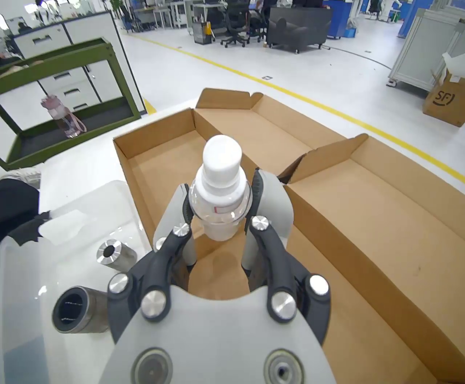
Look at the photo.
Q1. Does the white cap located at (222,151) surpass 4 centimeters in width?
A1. Nope

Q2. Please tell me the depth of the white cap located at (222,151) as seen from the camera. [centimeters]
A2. 7.8 centimeters

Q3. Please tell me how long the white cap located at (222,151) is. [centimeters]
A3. 2.5 centimeters

